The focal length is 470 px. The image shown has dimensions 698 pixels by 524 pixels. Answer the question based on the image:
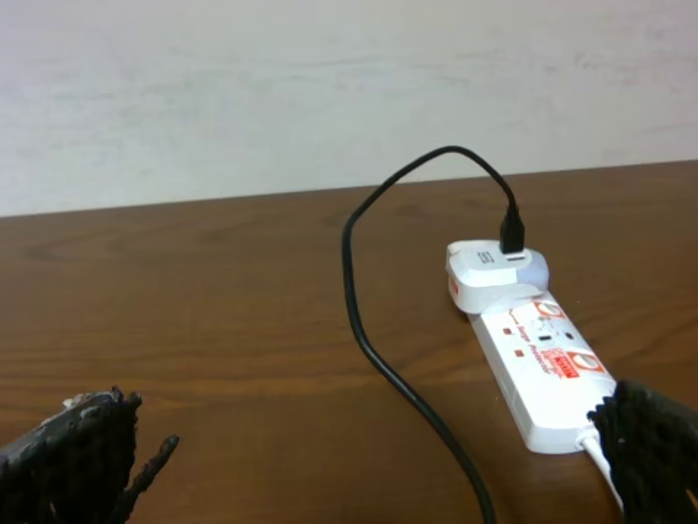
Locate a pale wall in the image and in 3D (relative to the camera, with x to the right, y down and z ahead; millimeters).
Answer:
(333, 88), at (-18, -207, 560)

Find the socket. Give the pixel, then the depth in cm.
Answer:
(537,357), 30.5 cm

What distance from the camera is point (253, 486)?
0.269 meters

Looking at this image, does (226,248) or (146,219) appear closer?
(226,248)

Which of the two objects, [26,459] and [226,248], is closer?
[26,459]

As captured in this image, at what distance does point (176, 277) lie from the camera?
1.533 feet

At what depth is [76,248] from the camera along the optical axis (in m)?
0.533

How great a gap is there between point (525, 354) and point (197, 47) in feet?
1.540

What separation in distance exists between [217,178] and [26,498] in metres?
0.572

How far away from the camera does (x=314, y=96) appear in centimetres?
56.4

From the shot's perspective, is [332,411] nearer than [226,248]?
Yes

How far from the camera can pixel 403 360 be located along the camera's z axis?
34.7 cm

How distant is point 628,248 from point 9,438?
535 mm

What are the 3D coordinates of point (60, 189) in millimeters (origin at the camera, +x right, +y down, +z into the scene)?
(-367, -92, 602)

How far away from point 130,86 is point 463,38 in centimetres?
38.8

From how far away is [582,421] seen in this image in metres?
0.264

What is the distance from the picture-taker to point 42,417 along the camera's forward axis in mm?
325

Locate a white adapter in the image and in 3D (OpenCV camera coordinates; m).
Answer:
[493, 270], at (0.105, 0.006, 0.339)

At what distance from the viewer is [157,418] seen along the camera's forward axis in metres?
0.317

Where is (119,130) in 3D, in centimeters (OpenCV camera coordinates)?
(-27.5, -15.8, 56.8)

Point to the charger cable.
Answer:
[356,320]
